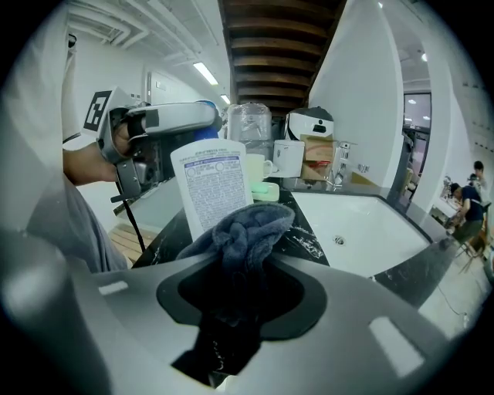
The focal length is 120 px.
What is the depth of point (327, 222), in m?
0.36
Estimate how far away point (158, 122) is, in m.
0.09
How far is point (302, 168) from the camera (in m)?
1.01
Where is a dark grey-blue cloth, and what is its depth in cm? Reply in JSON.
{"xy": [245, 236], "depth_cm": 8.9}
